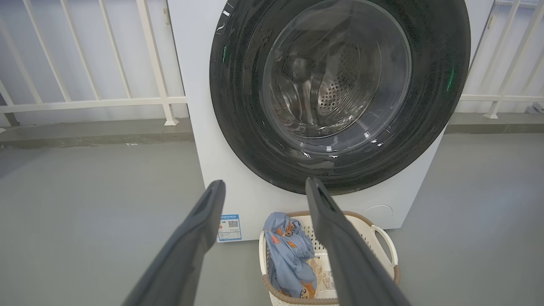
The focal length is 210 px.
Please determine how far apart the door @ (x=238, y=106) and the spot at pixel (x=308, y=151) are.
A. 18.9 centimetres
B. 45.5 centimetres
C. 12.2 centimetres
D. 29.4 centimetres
A. 18.9 centimetres
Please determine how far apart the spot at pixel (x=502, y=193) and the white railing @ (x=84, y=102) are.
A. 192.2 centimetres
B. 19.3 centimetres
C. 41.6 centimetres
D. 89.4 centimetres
A. 192.2 centimetres
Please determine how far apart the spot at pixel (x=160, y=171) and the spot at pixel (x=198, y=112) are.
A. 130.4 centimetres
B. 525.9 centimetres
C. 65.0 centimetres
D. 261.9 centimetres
C. 65.0 centimetres
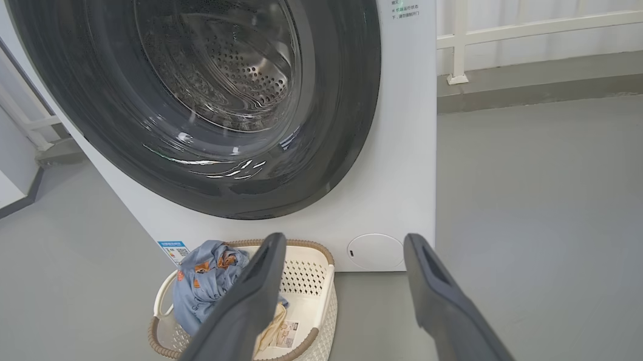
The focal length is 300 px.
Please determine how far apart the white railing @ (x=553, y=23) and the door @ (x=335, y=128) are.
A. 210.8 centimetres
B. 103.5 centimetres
B. 103.5 centimetres
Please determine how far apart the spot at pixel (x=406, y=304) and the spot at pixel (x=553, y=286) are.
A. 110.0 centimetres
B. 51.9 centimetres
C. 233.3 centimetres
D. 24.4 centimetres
D. 24.4 centimetres
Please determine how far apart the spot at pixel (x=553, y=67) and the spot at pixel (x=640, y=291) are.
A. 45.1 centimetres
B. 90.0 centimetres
B. 90.0 centimetres
